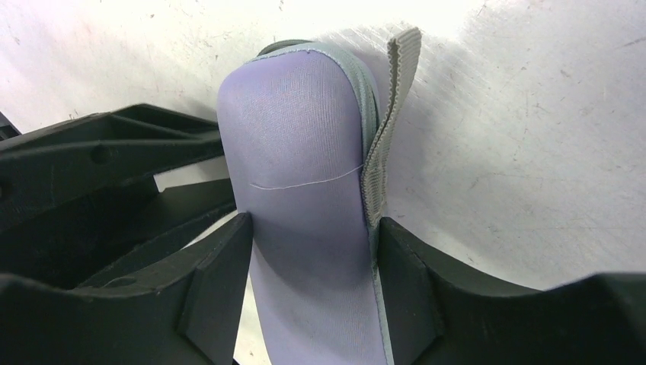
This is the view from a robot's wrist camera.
Q1. How far back from the lens is the spot at pixel (169, 147)?
a: 14.9 cm
b: 7.2 cm
c: 64.9 cm
d: 31.1 cm
A1. a: 14.9 cm

Q2. camera to the spot at pixel (251, 217) distance pls
a: 14.0 cm
b: 24.9 cm
A2. a: 14.0 cm

Q3. In this picture, how far from the camera is the spot at pixel (178, 33)?
a: 10.8 cm
b: 19.3 cm
c: 6.0 cm
d: 34.7 cm
A3. b: 19.3 cm

Q4. For my depth test, please say which of the spot at pixel (193, 332) and the spot at pixel (20, 131) is the farther object.
a: the spot at pixel (193, 332)
b: the spot at pixel (20, 131)
A4. b: the spot at pixel (20, 131)

Q5. dist the spot at pixel (193, 332) to the spot at pixel (20, 131)?
a: 100.7 cm
b: 47.1 cm
A5. b: 47.1 cm

Q6. What is the Euclidean distance between the spot at pixel (169, 147) and the spot at pixel (500, 277)?
a: 28.0 cm
b: 16.2 cm
c: 48.5 cm
d: 84.0 cm
A6. b: 16.2 cm

Q7. Compared with the spot at pixel (500, 277), is the spot at pixel (239, 263) closer to the camera?
a: No
b: Yes
A7. b: Yes

Q8. How far is the spot at pixel (251, 217) located from the spot at pixel (178, 33)?
a: 12.8 cm
b: 22.9 cm
A8. a: 12.8 cm

